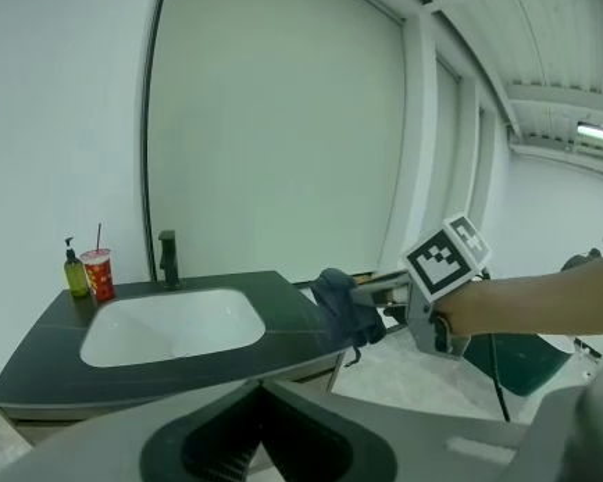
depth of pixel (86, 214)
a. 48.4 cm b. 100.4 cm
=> a
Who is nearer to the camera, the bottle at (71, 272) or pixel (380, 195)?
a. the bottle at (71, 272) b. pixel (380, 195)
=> a
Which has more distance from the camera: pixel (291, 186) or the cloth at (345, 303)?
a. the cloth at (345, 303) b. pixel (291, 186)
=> b
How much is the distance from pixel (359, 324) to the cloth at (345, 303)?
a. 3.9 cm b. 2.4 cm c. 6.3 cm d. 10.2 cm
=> a
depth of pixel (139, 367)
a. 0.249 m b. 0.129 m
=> a
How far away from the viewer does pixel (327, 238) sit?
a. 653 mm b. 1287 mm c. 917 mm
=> b
